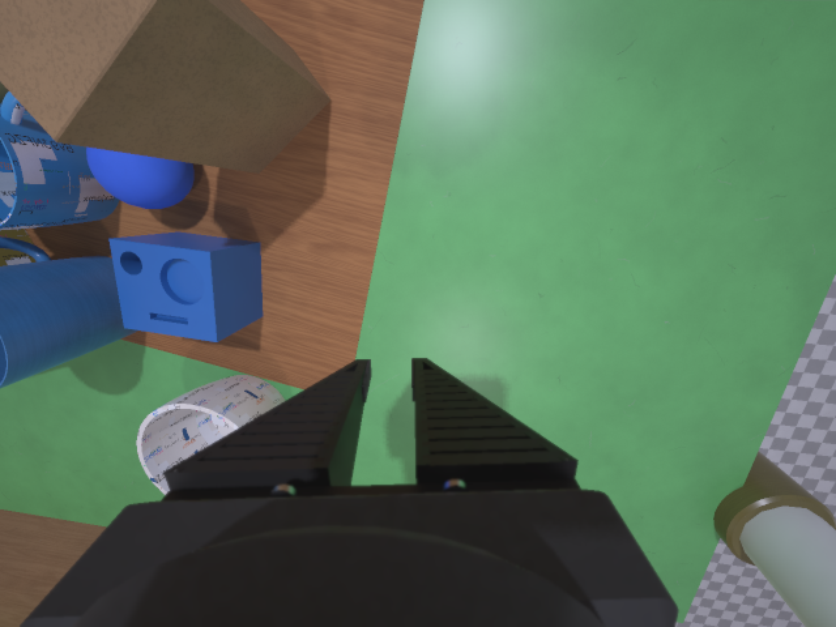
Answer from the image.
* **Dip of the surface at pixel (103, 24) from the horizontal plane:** 0 deg
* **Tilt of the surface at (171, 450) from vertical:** 7 deg
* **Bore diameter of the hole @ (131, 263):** 0.018 m
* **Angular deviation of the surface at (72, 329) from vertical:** 1 deg
